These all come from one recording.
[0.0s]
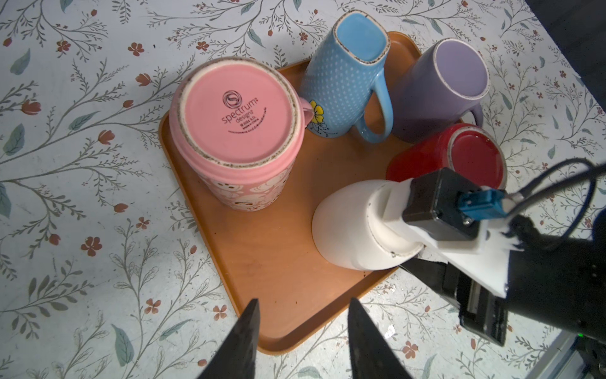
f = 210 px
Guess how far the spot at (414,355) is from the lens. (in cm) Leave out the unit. 24.3
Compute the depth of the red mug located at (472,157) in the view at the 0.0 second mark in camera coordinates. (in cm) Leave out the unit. 21.0
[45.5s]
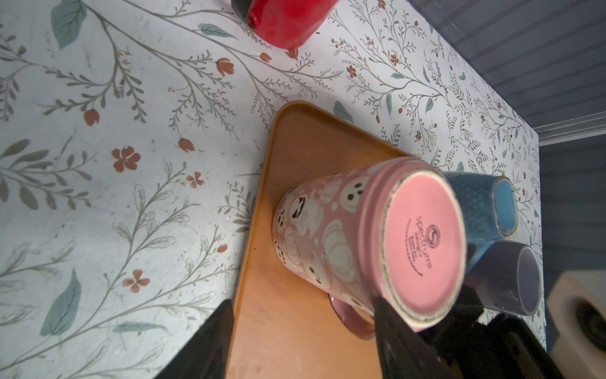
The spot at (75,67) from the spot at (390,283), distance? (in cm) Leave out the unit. 22.6
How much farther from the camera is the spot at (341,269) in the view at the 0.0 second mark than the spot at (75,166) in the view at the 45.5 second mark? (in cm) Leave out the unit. 10.8
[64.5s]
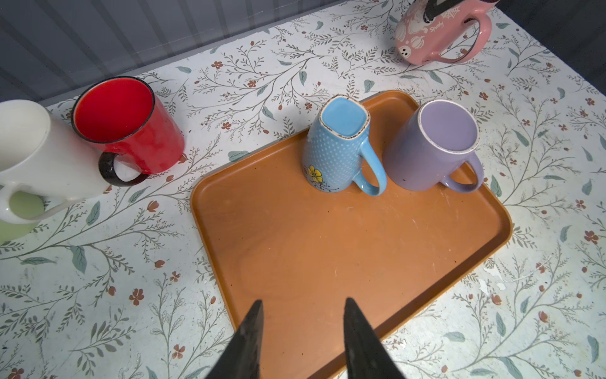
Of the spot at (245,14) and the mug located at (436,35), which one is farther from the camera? spot at (245,14)
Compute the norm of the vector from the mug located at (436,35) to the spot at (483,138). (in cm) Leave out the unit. 17.3
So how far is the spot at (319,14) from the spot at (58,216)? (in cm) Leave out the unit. 54.2
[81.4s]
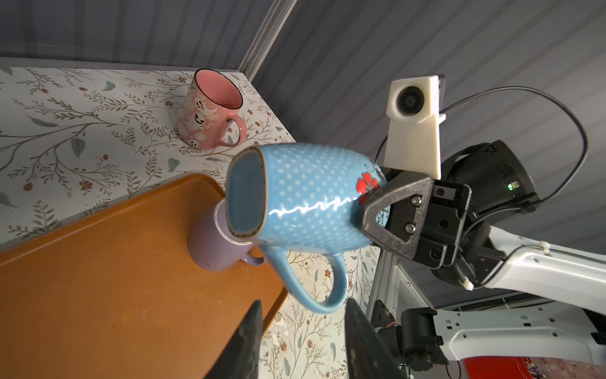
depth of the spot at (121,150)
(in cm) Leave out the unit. 33.5
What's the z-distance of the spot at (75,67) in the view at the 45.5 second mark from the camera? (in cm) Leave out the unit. 13.9
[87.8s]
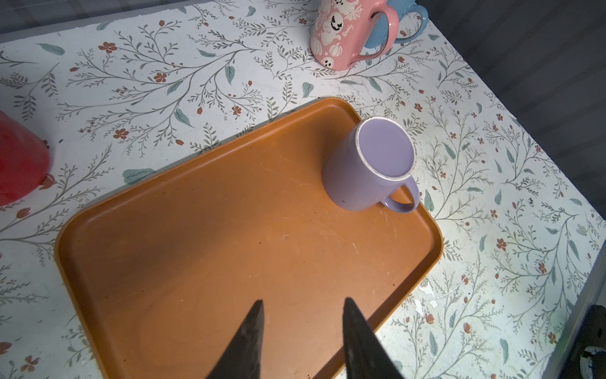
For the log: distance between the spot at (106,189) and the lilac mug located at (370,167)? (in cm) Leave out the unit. 28.4
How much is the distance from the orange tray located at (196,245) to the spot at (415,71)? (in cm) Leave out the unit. 47.2
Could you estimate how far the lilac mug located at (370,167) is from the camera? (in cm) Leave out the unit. 21.1
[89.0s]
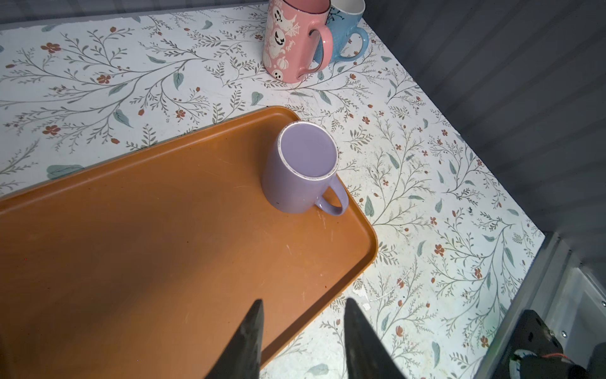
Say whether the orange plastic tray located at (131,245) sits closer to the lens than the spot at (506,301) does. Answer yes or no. yes
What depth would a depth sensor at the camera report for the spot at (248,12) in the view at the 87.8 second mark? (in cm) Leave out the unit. 36.1
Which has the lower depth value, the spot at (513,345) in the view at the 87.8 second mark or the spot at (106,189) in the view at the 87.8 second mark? spot at (106,189) in the view at the 87.8 second mark
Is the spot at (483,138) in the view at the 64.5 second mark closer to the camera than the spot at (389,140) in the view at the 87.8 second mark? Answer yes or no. no
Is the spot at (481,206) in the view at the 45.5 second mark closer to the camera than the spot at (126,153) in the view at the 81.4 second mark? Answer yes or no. yes
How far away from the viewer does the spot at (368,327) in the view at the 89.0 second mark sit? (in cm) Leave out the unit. 7.6
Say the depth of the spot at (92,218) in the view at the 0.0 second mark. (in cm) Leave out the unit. 20.8
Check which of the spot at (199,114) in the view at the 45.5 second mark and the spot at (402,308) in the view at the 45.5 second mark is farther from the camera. spot at (199,114) in the view at the 45.5 second mark
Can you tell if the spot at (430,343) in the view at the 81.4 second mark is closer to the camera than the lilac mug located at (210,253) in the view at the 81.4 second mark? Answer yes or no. no
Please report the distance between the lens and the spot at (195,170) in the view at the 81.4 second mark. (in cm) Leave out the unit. 40.3
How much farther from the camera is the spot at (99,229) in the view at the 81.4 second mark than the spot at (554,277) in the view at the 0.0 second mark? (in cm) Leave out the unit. 13.8
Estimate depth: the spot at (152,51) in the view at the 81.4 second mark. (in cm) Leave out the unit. 46.2
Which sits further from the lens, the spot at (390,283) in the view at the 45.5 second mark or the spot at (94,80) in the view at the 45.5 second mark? spot at (94,80) in the view at the 45.5 second mark
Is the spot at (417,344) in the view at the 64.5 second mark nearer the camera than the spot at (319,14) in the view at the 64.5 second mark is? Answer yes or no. yes
